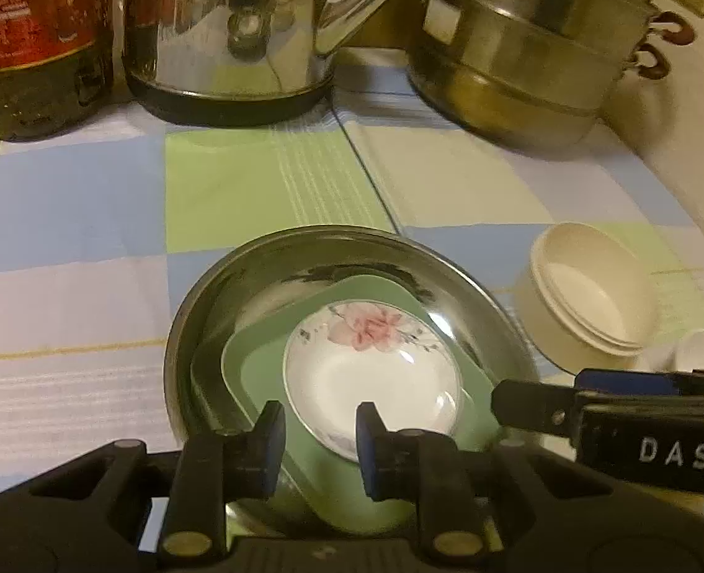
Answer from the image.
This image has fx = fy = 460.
Less than 0.9 metres between the lens and the spot at pixel (170, 99)? (Y/N) Y
Less than 0.2 metres between the lens and the spot at pixel (106, 235)? (Y/N) N
Less than 0.64 metres between the lens and the spot at pixel (137, 248)? (Y/N) Y
Less than 0.11 metres between the lens and the spot at pixel (59, 347)? (Y/N) N
Less than 0.5 metres between the lens and the spot at pixel (53, 164)? (Y/N) Y
